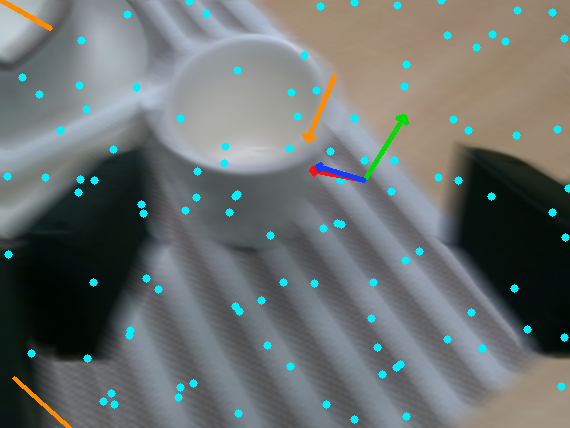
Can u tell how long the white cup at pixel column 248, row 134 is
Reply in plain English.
A ruler laid along the white cup at pixel column 248, row 134 would read about 8.6 cm.
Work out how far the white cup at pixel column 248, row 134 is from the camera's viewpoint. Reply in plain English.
The white cup at pixel column 248, row 134 lies at roughly 20.2 cm from the camera.
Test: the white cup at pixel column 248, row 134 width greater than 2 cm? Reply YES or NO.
YES
